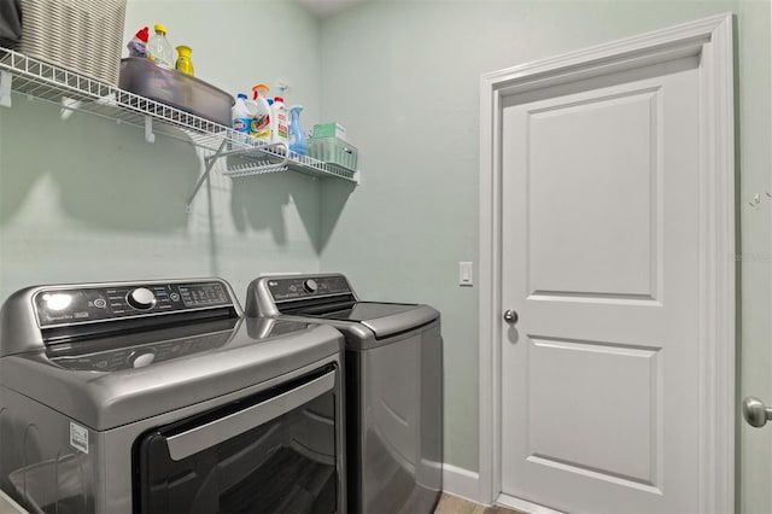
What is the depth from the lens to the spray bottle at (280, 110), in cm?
171.1
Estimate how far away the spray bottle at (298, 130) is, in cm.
188.7
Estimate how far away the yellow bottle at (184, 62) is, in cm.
139.0
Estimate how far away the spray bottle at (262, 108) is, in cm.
165.6
